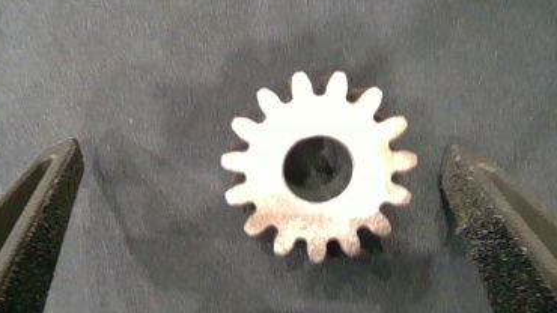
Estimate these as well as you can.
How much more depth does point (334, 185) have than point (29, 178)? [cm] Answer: 2.9 centimetres.
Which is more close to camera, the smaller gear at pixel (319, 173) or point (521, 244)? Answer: Point (521, 244).
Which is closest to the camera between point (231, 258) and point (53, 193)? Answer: Point (53, 193).
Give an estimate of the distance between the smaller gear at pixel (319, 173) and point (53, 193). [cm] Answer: 6.8 centimetres.
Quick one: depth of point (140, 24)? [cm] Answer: 13.0 centimetres.
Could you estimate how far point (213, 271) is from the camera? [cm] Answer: 13.9 centimetres.
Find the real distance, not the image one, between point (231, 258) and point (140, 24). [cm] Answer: 6.9 centimetres.
